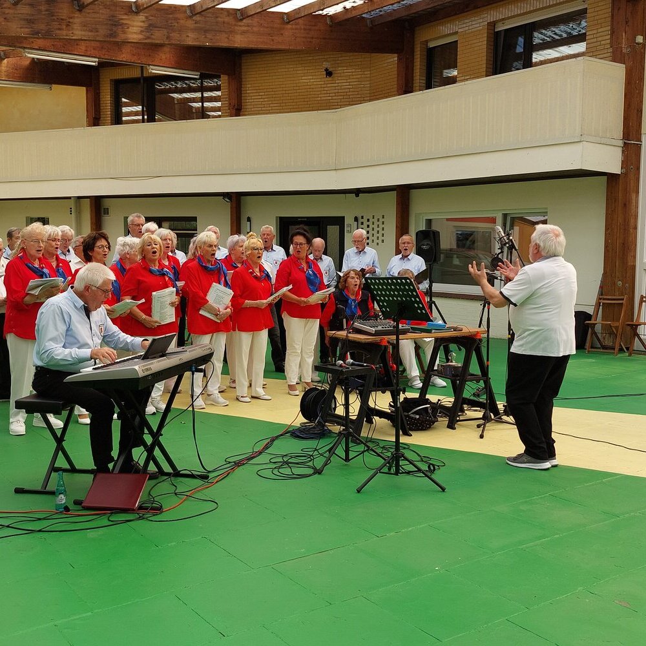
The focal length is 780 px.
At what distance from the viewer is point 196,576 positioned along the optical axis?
4039mm

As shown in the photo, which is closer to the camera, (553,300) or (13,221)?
(553,300)

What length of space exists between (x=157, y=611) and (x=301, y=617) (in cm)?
67

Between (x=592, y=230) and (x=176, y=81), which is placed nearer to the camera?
(x=592, y=230)

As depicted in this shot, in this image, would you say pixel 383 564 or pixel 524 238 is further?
pixel 524 238

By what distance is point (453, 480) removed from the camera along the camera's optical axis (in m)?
5.80

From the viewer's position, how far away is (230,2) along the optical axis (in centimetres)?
1434

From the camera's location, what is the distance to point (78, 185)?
20.3m

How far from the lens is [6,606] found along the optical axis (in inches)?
145

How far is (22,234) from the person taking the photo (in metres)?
7.11

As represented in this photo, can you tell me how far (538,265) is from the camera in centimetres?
596

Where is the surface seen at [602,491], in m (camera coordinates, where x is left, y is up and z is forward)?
(-1.99, -1.21, 5.57)

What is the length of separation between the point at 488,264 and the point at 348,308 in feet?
25.3

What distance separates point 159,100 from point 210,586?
1935 centimetres

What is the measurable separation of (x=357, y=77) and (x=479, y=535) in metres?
15.3

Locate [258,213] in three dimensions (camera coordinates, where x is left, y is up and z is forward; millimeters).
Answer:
(1638, 2790, 19891)

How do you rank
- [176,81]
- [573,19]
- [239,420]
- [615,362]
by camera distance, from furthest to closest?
1. [176,81]
2. [573,19]
3. [615,362]
4. [239,420]

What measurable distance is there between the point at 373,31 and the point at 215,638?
1521 cm

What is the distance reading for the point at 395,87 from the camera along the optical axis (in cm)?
1742

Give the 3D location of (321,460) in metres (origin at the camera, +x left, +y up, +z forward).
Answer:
(0.01, -1.11, 6.29)

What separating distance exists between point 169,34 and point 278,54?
5.41 m

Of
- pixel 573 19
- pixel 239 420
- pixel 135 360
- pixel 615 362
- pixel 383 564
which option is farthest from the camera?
pixel 573 19

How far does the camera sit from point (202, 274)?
8.12 m
